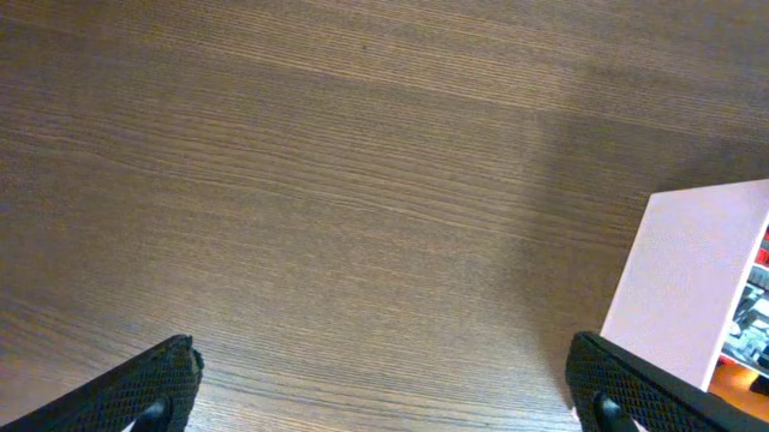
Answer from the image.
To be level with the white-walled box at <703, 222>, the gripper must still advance 14 centimeters.
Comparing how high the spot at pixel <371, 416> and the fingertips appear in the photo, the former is lower.
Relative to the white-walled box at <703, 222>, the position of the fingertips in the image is lower.
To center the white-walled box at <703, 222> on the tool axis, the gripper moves 20 centimeters right and 4 centimeters down.
